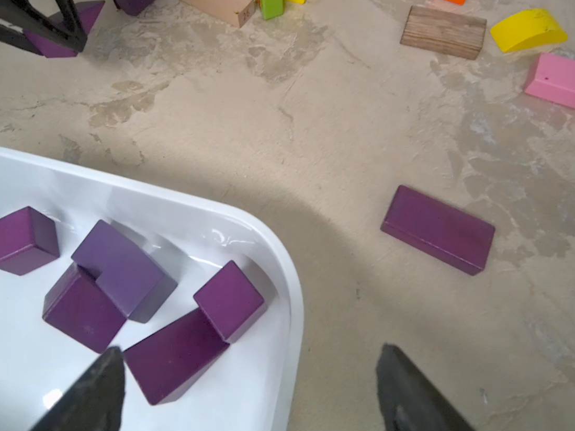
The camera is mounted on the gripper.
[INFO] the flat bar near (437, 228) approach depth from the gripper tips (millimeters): 119
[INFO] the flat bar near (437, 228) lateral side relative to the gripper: right
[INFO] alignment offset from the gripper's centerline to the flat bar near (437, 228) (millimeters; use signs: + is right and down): 113, 39
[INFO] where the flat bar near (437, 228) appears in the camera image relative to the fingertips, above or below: above
